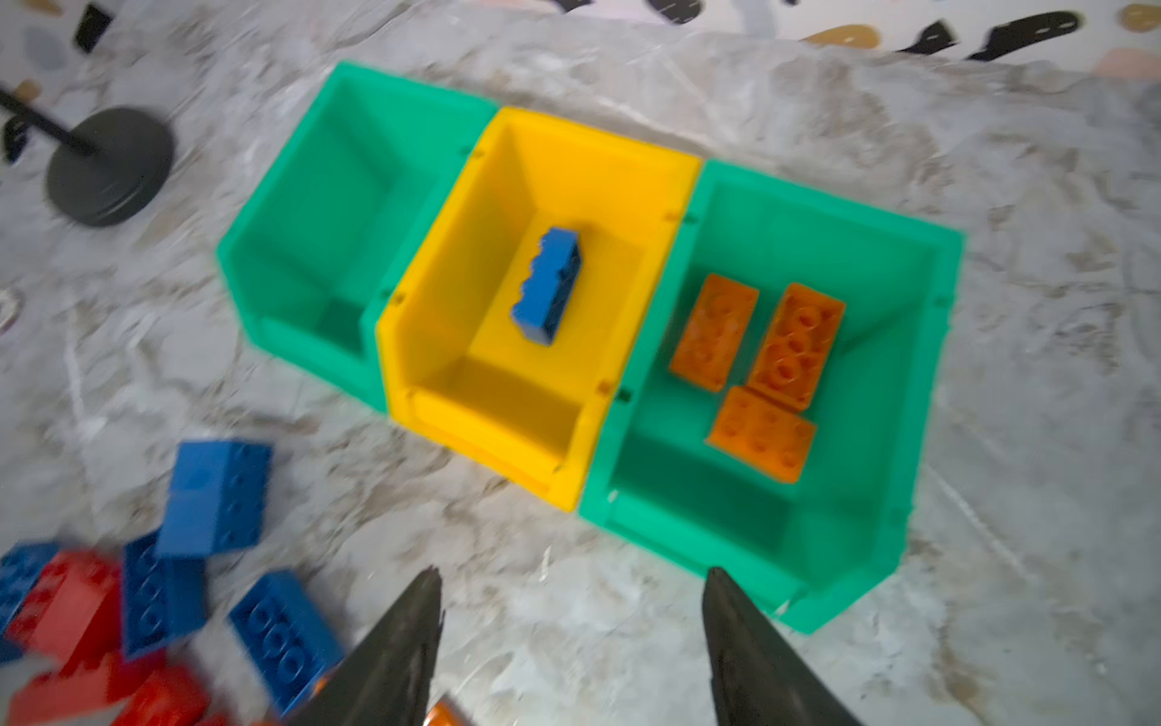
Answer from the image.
From the camera's perspective, is 'to the left of the blue brick located at (284,633)' a wrong description of where the studded orange lego located at (723,308) is? -> yes
If both were equally far from the lens, would the orange brick located at (768,437) block more of the view behind it than the yellow container located at (510,399)? -> no
If I put my fingers on the left side of the orange brick located at (768,437), from the camera's view, are they between the orange brick located at (768,437) and the blue brick located at (284,633)? -> yes
